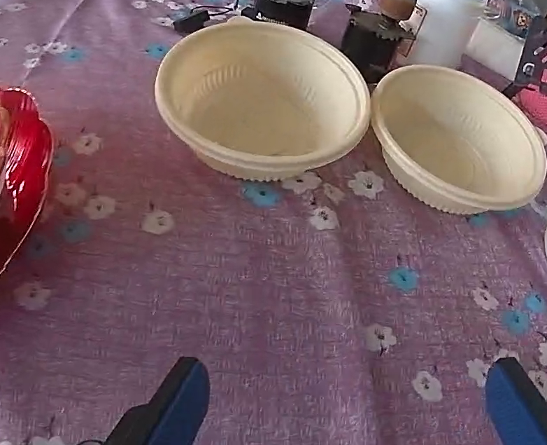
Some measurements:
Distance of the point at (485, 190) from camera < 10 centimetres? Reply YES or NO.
NO.
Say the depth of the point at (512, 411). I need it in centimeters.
Its depth is about 8.1 centimetres.
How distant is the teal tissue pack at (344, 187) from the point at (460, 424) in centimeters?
I can't tell, because I don't see any teal tissue pack.
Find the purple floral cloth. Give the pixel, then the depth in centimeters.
(322, 279), 25.0 centimetres
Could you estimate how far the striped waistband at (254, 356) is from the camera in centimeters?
I can't answer that: there isn't a striped waistband in the photo.
